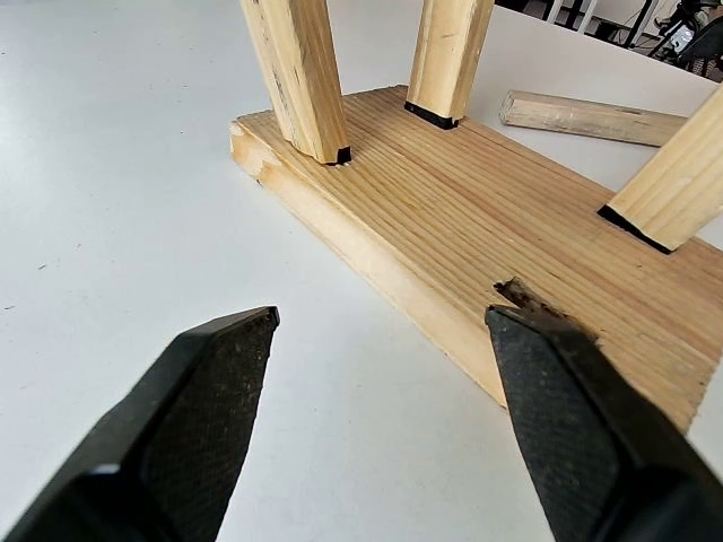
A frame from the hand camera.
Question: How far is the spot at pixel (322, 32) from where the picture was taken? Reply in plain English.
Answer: The spot at pixel (322, 32) appears at a camera distance of 15.8 cm.

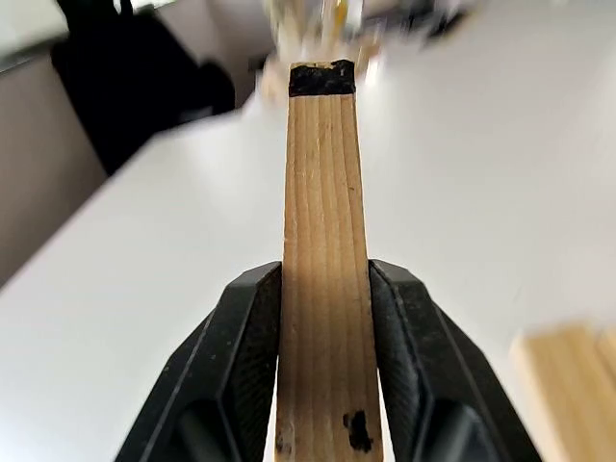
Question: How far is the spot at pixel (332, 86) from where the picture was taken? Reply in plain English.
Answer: The spot at pixel (332, 86) appears at a camera distance of 12.1 cm.

